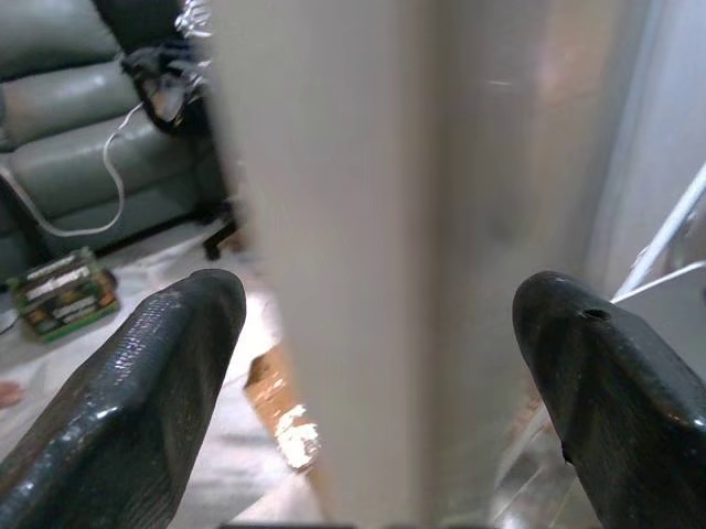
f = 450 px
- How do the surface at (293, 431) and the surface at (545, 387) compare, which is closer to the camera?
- The surface at (545, 387).
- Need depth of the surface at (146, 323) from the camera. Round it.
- About 0.07 meters.
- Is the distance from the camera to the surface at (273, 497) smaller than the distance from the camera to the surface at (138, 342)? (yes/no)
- No.
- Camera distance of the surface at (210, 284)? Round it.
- About 0.09 meters.
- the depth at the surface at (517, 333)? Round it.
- About 0.10 meters.
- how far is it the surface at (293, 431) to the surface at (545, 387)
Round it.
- About 0.96 meters.
